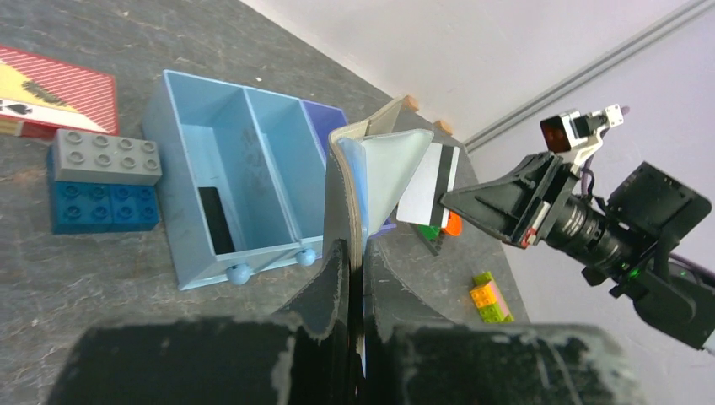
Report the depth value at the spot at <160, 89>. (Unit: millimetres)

Approx. 296 millimetres

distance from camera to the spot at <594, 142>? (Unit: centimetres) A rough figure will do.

Approx. 37 centimetres

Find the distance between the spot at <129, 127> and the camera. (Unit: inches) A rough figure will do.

Approx. 13 inches

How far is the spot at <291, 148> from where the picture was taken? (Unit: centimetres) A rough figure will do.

Approx. 42 centimetres

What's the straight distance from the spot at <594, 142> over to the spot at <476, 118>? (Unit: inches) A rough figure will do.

Approx. 23 inches

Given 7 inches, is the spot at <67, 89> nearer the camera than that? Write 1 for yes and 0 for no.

0

